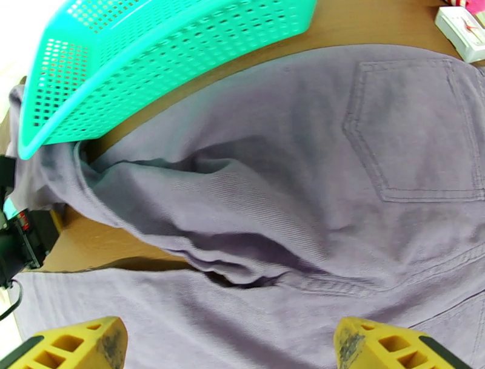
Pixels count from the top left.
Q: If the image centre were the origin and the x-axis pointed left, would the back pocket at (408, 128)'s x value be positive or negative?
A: negative
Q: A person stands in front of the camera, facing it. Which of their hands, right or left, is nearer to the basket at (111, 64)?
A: right
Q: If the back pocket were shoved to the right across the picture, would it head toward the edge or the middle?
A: the edge
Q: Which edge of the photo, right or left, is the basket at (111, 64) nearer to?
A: left
